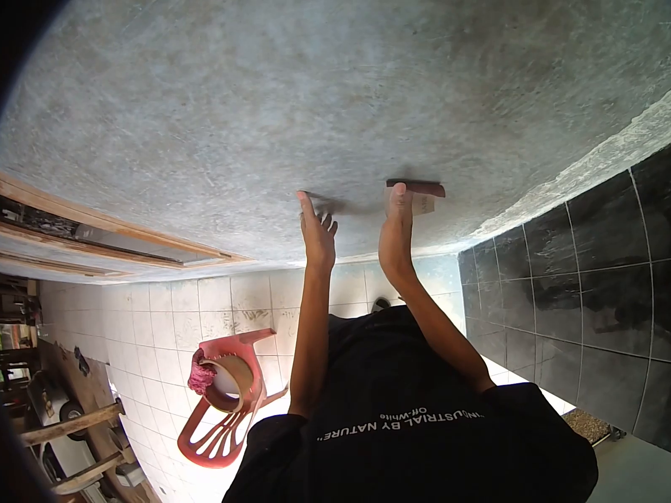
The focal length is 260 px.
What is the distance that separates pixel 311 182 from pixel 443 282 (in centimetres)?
135.0

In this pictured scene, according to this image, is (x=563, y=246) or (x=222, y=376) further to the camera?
(x=222, y=376)

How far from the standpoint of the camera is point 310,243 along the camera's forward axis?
421 millimetres

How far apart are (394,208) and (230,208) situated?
305 mm

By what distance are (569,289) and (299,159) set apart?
2.428ft

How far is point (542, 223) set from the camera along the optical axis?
23.92 inches

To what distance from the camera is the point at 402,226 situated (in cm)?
32.7

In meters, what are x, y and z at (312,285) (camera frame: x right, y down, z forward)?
(-0.037, 0.055, 0.414)

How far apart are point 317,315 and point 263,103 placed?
1.057 feet

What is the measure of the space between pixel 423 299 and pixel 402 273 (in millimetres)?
57

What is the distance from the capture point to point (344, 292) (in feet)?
5.123

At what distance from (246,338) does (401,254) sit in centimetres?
111.6

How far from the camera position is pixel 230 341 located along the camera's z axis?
3.899ft

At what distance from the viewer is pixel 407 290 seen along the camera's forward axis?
353 mm

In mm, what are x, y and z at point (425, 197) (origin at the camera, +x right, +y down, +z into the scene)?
(169, -105, 464)

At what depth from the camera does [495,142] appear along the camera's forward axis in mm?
262

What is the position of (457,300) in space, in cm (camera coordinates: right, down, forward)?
(75.6, 30.9, 145.6)

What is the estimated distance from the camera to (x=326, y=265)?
430 mm

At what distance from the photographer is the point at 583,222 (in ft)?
1.377
